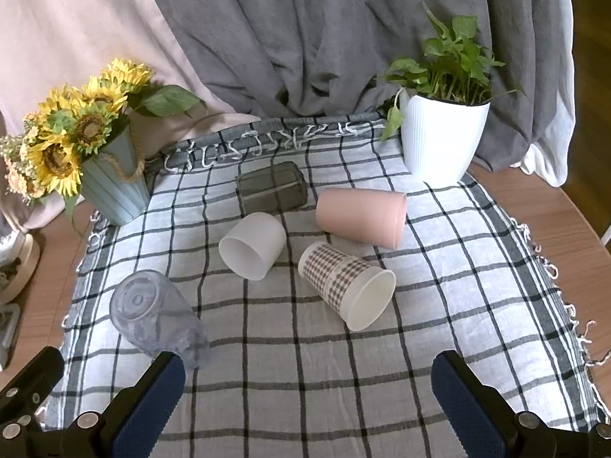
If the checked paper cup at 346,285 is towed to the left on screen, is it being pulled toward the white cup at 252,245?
Yes
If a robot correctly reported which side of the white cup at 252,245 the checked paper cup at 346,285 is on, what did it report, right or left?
Right
